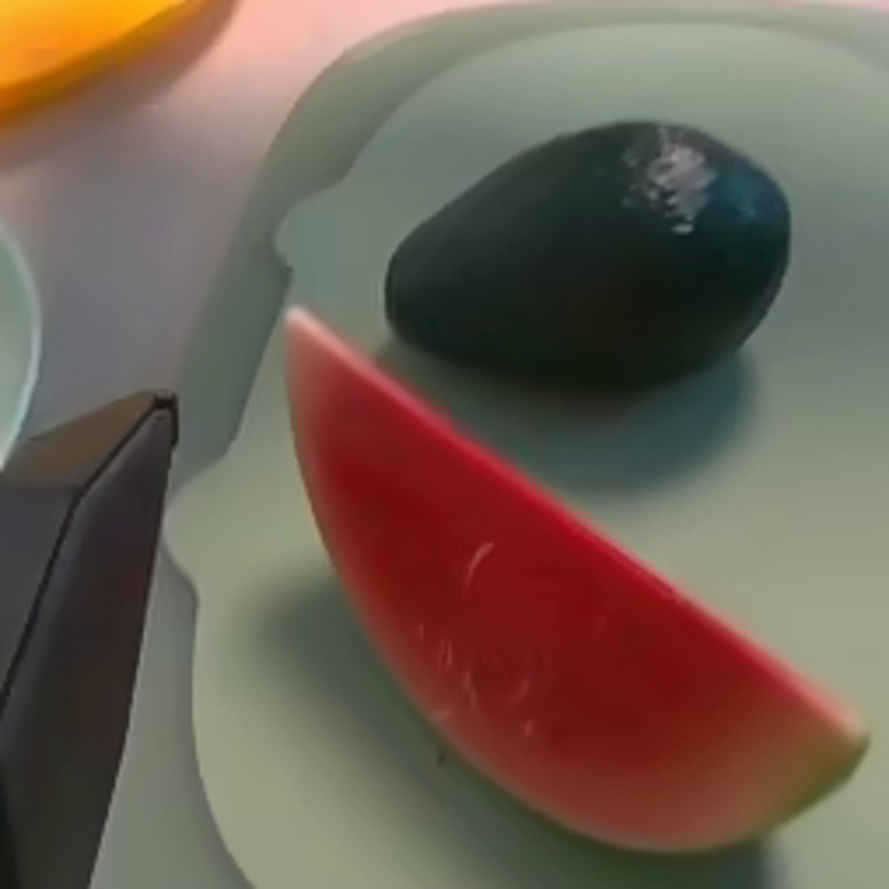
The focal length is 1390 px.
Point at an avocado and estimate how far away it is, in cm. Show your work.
Location: (610, 260)
Opposite edges: (588, 131), (588, 390)
Apparent size = 390 - 131 = 259 px
Actual size ≈ 5.9 cm
Distance from the camera = focal length · actual size / apparent size = 1390 · 5.9 / 259 = 31.7 cm
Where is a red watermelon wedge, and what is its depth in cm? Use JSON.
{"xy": [617, 708], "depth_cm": 21.7}
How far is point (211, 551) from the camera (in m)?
0.305
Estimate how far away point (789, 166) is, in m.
0.377
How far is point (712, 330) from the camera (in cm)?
30.7
